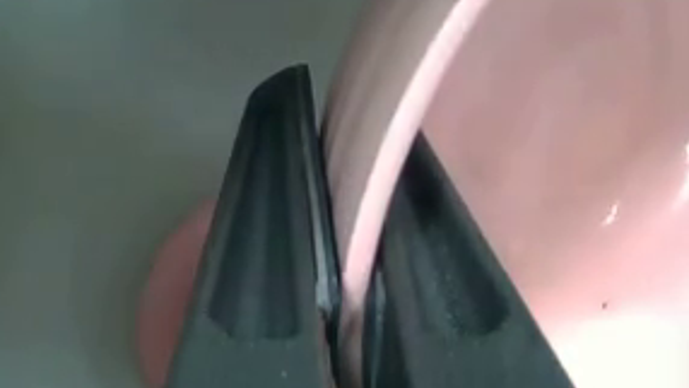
How far from the camera would you say the spot at pixel x=620, y=196 is, in metres? Round it. Digits only.

0.17

How far from the camera would you say the spot at pixel x=682, y=138 is, in metres? Round it. Digits only.

0.17

How far from the camera would you say the spot at pixel x=30, y=379 is, in metres? Round it. Digits only.

0.31

How far from the camera would you say the spot at pixel x=625, y=148 is, in metres? Round it. Digits only.

0.17

How far from the camera would you say the spot at pixel x=564, y=42 is, in metres? Round it. Digits only.

0.15

How far from the camera would you say the spot at pixel x=140, y=338 is, in metres? Round it. Digits only.

0.32

